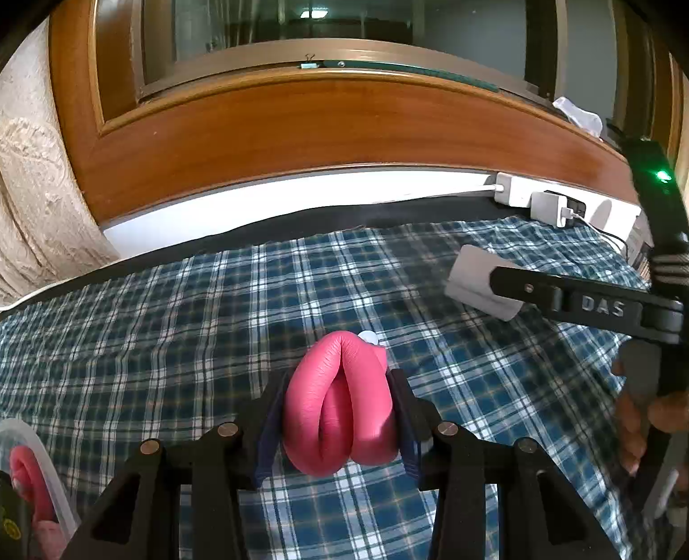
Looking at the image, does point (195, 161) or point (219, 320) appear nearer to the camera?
point (219, 320)

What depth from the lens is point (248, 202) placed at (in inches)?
11.10

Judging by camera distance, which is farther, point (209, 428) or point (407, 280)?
point (407, 280)

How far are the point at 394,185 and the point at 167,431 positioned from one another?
0.321 meters

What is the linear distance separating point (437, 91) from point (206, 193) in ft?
0.893

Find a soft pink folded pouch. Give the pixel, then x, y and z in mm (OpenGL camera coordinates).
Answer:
(339,411), at (-2, -48, -94)

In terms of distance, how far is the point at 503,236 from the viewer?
0.286 meters

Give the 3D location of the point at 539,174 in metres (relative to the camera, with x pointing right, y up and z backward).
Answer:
(0.309, 0.176, -0.339)

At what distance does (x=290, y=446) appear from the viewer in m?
0.086

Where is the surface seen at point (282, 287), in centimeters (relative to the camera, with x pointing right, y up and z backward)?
(-4.9, -0.6, -21.7)

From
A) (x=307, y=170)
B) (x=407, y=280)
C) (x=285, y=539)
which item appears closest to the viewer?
(x=285, y=539)

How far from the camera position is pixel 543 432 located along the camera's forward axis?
116mm

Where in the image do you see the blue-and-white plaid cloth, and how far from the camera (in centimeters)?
(160, 330), 17.9 centimeters

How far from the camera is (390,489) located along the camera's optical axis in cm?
10.4

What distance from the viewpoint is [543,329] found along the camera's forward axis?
0.588 ft

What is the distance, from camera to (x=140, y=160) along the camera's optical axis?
0.677 ft

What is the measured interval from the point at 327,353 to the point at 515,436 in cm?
12.4

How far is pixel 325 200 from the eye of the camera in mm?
301

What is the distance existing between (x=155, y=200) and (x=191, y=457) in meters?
0.281
